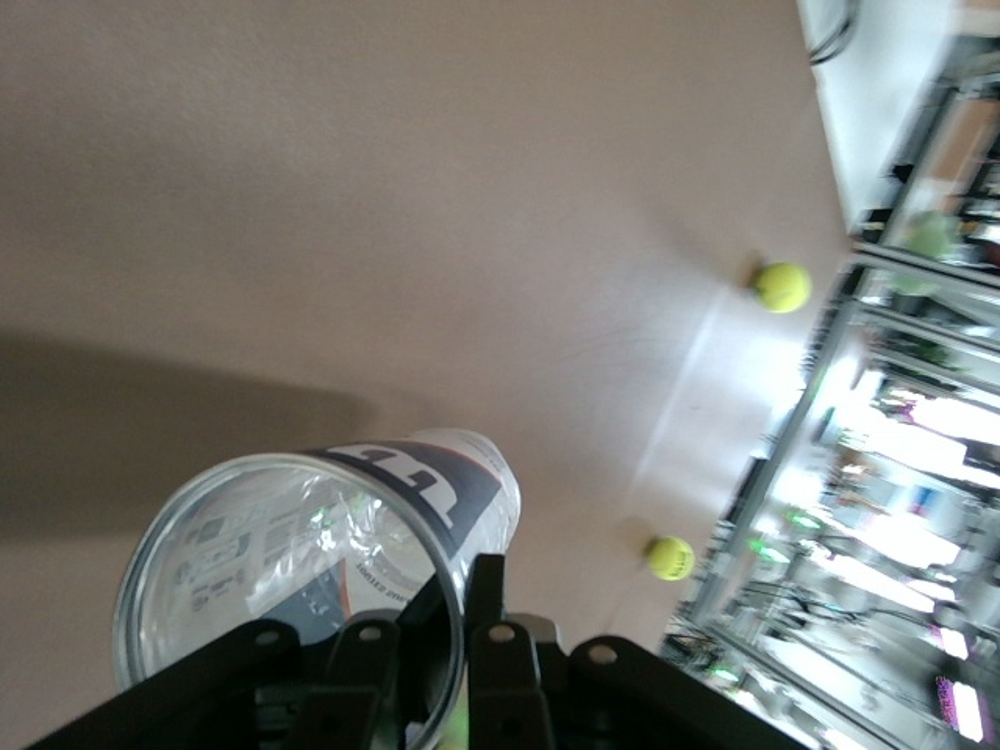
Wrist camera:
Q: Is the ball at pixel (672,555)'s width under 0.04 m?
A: No.
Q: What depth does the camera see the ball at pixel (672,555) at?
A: Approx. 0.931 m.
